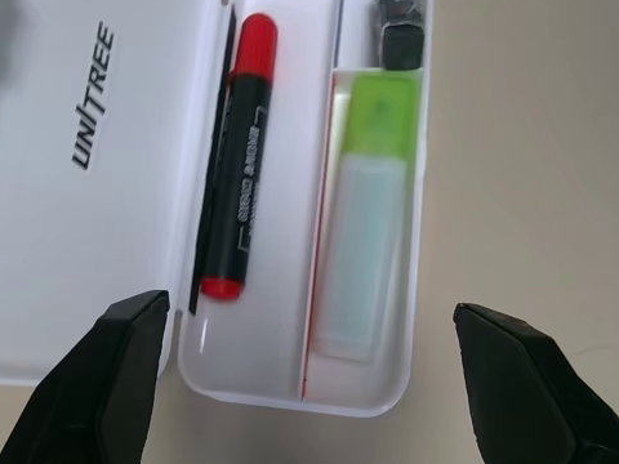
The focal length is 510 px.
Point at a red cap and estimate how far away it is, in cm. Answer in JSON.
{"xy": [258, 32], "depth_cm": 21.7}
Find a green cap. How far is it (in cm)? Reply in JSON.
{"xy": [382, 120], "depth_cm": 20.0}
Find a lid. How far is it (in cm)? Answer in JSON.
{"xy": [72, 157], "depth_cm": 17.0}
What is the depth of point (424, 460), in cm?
18.3
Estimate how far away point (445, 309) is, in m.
0.19
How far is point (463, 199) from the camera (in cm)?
20.1
